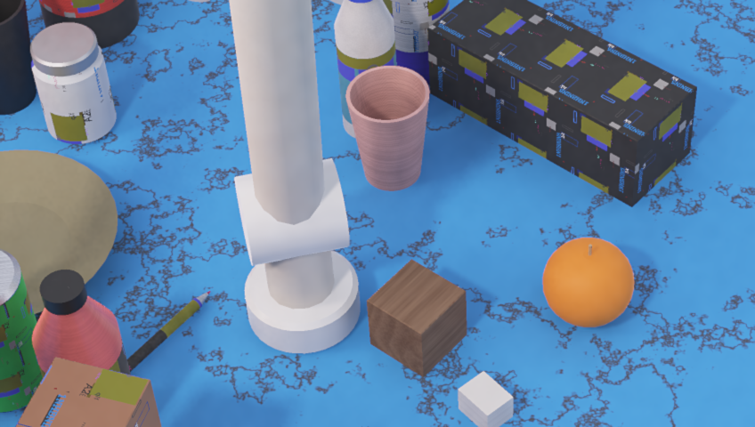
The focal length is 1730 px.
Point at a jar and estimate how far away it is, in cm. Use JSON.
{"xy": [72, 83], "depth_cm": 144.2}
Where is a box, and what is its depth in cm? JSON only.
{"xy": [563, 93], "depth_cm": 140.0}
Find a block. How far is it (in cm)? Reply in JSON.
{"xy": [485, 401], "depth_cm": 125.9}
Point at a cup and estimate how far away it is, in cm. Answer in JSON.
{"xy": [394, 139], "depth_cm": 138.8}
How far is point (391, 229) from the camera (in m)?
1.412
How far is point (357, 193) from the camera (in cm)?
144.3
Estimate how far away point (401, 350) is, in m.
1.304
